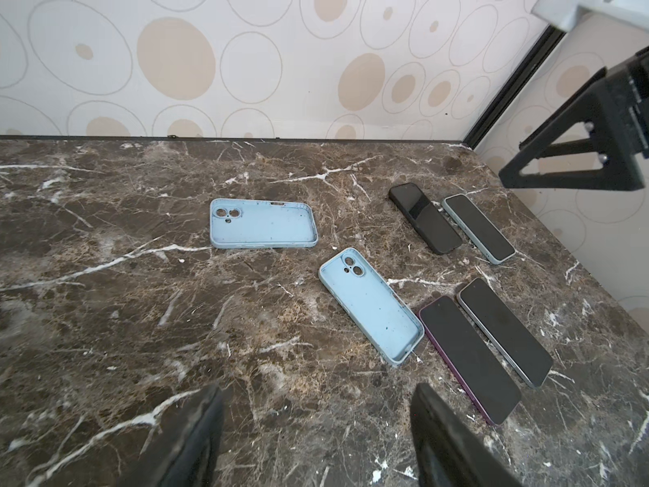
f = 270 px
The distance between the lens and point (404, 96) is 61.9 cm.
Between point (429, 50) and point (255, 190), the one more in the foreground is point (255, 190).
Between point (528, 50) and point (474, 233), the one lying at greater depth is point (528, 50).
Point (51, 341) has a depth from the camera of 24.4 cm.
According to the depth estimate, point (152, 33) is 36.0 cm from the camera.
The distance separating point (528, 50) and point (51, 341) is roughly 97.6 cm.
